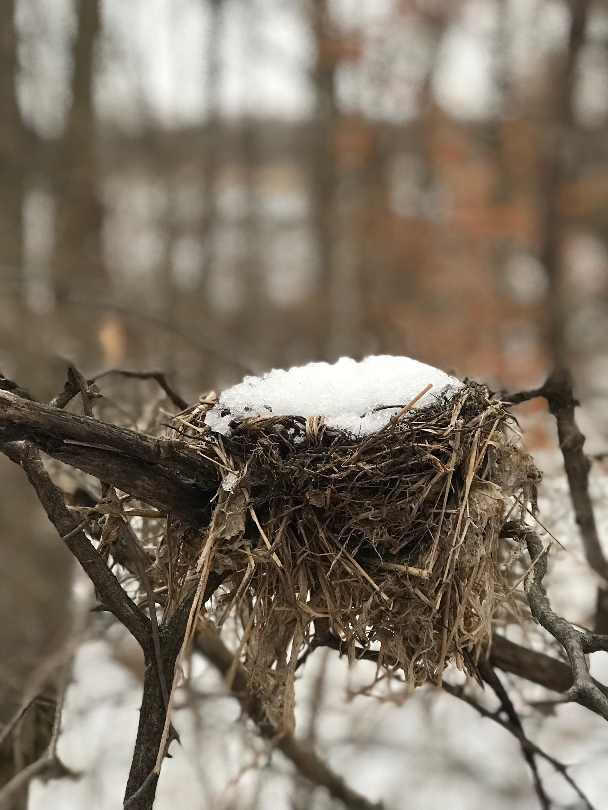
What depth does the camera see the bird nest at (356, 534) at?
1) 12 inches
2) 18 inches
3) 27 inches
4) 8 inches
1) 12 inches

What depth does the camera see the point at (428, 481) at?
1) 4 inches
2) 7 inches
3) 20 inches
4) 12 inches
4) 12 inches

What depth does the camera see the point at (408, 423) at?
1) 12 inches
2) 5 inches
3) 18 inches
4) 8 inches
1) 12 inches

